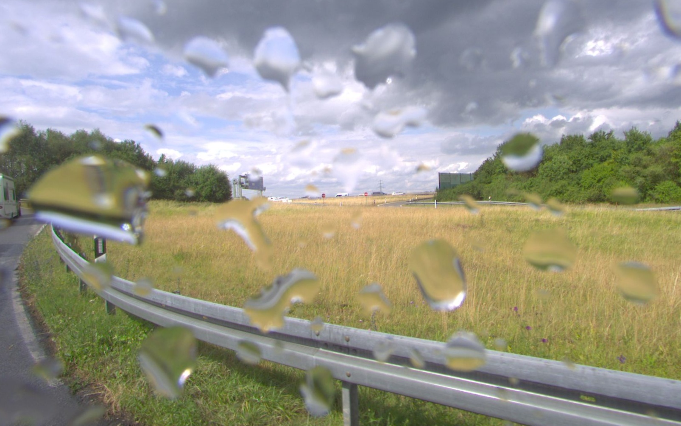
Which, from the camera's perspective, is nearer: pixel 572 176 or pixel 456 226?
pixel 456 226

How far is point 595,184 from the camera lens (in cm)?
4959

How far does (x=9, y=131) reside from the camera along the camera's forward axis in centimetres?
6215

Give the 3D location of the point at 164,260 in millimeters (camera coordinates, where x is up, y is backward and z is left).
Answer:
(-1194, -11164, 4637)

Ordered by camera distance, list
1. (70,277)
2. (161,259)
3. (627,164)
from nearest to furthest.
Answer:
1. (70,277)
2. (161,259)
3. (627,164)

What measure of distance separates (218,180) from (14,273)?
67.9m

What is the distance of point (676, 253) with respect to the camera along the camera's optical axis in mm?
15137

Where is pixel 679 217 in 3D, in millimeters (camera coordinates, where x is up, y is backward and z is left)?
(-297, -25617, -21443)

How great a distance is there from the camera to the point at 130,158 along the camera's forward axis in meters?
62.2

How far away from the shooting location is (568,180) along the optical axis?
53.9 m

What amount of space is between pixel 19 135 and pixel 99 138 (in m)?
10.4

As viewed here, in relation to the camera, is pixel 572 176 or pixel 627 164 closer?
pixel 627 164

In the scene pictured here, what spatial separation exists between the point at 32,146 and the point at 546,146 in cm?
7742

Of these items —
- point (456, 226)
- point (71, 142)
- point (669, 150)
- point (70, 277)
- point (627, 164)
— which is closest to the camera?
point (70, 277)

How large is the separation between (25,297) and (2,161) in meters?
65.8

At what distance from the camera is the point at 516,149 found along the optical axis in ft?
222

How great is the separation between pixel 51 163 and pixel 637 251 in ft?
227

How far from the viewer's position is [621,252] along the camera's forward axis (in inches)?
617

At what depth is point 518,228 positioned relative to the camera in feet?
72.5

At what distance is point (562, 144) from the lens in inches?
2677

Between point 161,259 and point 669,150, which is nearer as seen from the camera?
point 161,259

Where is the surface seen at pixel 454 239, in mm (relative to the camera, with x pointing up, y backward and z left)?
(-1065, -16963, -4684)

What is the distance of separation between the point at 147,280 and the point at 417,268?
19.8 ft
